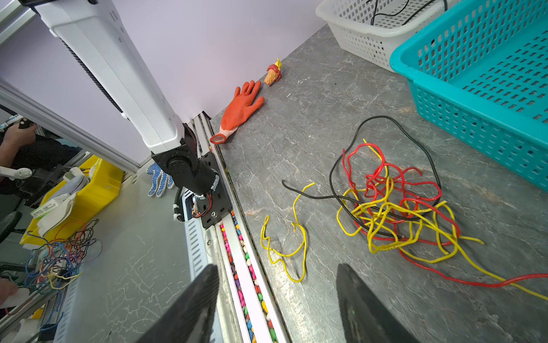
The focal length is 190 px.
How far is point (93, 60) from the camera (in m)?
0.231
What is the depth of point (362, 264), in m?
0.252
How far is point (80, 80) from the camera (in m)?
0.491
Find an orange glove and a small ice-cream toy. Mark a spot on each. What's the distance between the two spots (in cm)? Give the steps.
Orange glove: at (240, 109), depth ≈ 53.8 cm
Small ice-cream toy: at (274, 69), depth ≈ 54.6 cm
Offset across the image ≈ 14.3 cm
Depth offset = 54.6 - 53.8 = 0.8 cm
Total distance = √(offset across the image² + depth offset²) = √(14.3² + 0.8²) = 14.3 cm
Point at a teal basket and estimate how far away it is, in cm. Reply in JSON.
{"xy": [472, 65], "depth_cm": 30.8}
